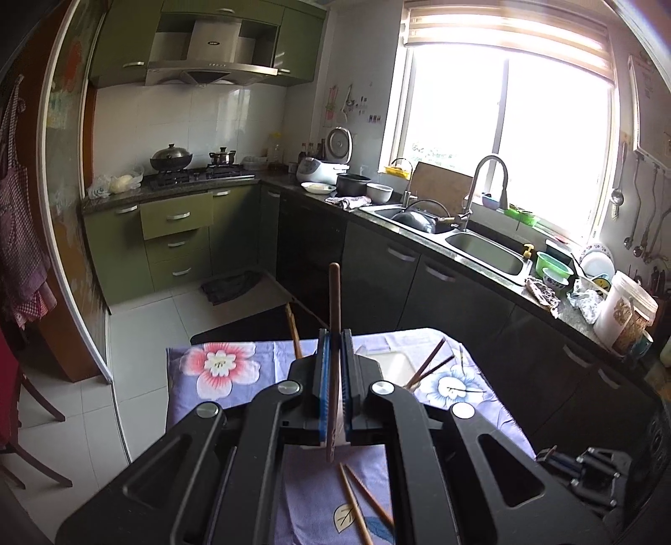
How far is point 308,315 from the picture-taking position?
1678mm

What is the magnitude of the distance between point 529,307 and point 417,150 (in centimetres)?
127.3

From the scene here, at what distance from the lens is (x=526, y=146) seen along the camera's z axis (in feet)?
3.19

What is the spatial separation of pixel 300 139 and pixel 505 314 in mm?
1991

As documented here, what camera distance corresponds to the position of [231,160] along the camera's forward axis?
1711 millimetres

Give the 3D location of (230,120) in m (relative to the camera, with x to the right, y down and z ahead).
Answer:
(-0.863, -1.305, 1.782)

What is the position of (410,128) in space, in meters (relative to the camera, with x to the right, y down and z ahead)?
(0.524, -0.986, 1.494)

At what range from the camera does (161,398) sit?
3.138 ft

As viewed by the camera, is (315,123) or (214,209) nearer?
(214,209)

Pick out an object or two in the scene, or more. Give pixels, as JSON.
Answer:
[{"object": "dark brown chopstick", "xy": [334, 302]}]

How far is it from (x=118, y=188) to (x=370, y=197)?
63.65 inches

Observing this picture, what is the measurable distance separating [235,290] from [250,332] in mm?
452

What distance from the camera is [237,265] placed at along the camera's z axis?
74.90 inches

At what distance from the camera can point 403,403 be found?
7.3cm

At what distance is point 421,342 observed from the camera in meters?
0.56

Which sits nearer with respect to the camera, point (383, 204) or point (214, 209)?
point (383, 204)

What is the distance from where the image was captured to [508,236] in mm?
1101

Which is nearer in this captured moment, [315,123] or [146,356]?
[146,356]
